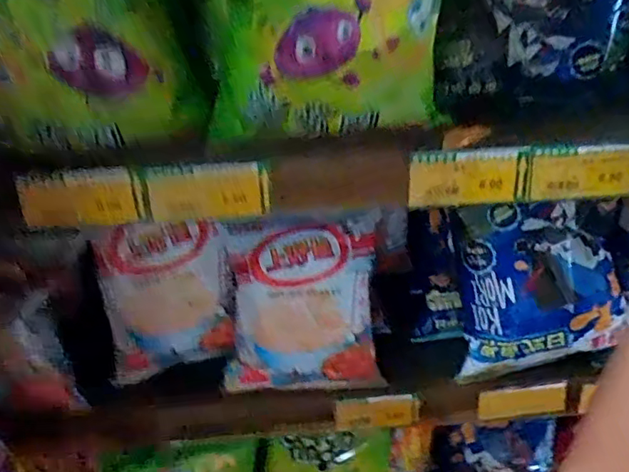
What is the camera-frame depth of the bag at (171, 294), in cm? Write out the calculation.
Edge pixels: (123, 224), (149, 378)
Actual size across the view ~ 15.5 cm
Size in the image = sqrt((149 - 123)**2 + (378 - 224)**2) = 156 px
Focal length ~ 550 px
Distance = focal length * actual size / size in the image = 550 * 15.5 / 156 = 54.6 cm
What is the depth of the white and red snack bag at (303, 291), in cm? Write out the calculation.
Edge pixels: (303, 217), (303, 388)
Actual size across the view ~ 16.9 cm
Size in the image = 388 - 217 = 171 px
Distance = focal length * actual size / size in the image = 550 * 16.9 / 171 = 54.4 cm
